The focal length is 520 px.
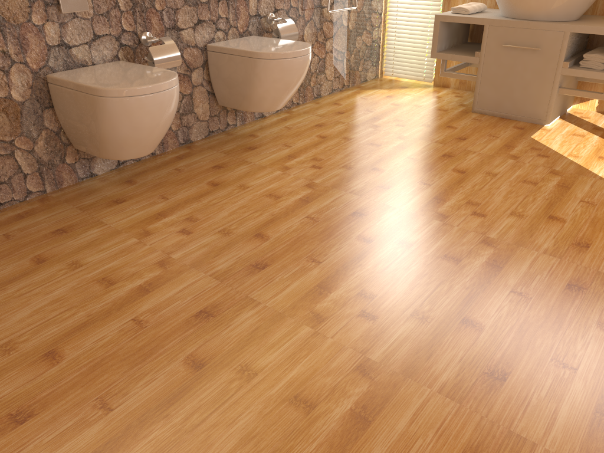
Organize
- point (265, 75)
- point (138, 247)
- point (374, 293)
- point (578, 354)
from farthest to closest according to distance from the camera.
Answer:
1. point (265, 75)
2. point (138, 247)
3. point (374, 293)
4. point (578, 354)

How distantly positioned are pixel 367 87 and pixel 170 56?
1.94m

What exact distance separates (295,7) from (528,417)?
2.74 m

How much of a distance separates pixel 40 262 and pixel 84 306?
358 millimetres

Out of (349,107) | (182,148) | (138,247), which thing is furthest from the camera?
(349,107)

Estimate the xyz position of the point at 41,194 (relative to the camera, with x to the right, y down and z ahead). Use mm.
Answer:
(-1145, -139, 2301)

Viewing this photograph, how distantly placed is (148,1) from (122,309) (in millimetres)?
1547

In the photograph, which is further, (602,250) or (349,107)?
(349,107)

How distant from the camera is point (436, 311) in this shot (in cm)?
158

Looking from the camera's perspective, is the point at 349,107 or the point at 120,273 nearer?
the point at 120,273

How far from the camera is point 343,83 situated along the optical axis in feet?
12.6

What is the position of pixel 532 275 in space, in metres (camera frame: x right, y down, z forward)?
(0.77, 0.16, 1.74)

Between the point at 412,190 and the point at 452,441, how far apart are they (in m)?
1.34

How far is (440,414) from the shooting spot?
1.24 metres

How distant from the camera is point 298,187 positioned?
238 centimetres

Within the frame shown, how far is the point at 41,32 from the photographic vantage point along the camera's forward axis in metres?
2.10

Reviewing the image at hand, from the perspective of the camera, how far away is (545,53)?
9.79ft

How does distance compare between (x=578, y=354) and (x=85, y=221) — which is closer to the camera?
(x=578, y=354)

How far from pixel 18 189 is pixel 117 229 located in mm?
532

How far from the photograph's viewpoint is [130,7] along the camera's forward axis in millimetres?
2366

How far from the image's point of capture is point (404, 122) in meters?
3.21

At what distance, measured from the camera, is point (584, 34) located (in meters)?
3.14

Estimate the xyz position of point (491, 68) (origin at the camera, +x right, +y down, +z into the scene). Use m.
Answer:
(1.16, -0.97, 3.20)
